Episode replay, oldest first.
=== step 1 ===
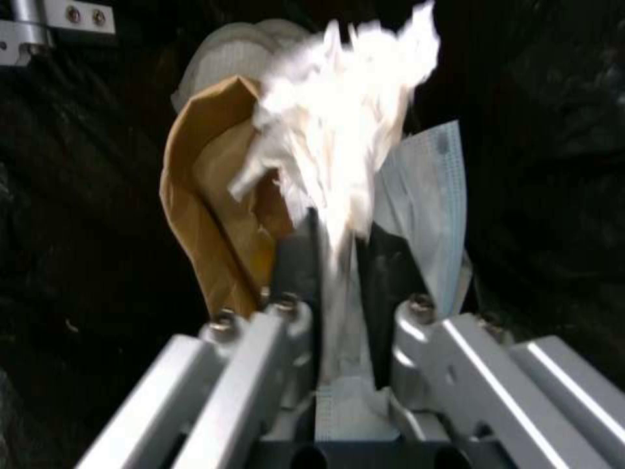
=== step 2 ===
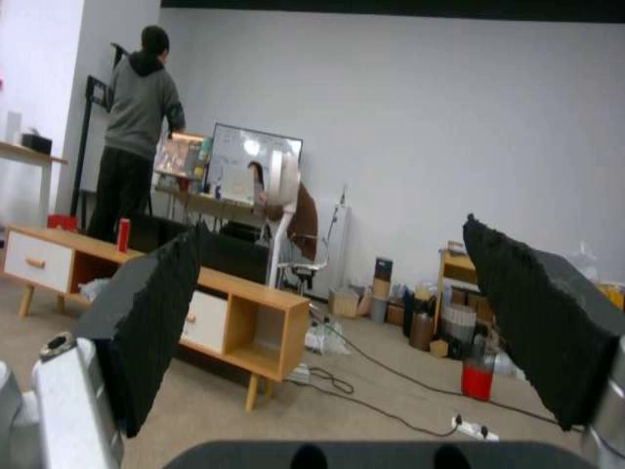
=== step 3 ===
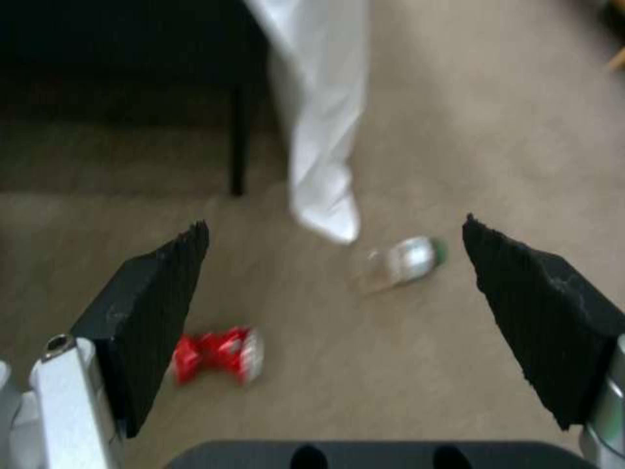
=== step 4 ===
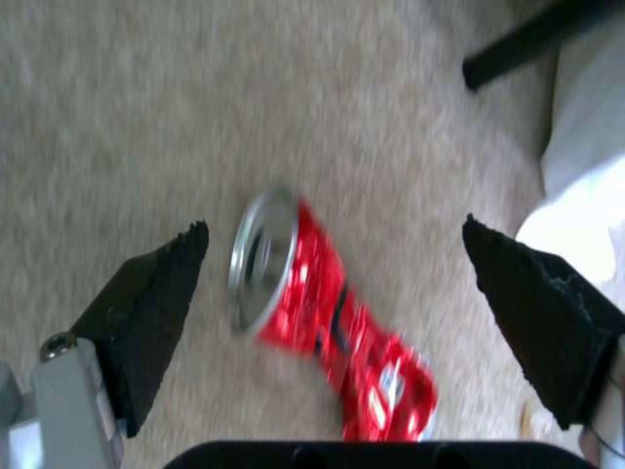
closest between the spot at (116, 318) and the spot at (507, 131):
the spot at (116, 318)
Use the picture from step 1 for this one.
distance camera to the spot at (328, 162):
117 millimeters
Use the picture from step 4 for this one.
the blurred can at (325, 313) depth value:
187 millimeters
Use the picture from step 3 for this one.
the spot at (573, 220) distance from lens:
723 millimeters
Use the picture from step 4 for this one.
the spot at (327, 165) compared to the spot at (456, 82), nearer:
the spot at (327, 165)
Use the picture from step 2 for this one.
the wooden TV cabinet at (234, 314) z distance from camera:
1452 millimeters
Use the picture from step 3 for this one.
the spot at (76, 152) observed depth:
528 millimeters
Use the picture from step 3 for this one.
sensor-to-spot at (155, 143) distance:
575 millimeters
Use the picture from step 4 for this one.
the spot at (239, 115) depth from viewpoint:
166 millimeters
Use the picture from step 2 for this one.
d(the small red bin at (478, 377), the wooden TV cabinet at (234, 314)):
1652 millimeters
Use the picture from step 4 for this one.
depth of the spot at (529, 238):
317 millimeters
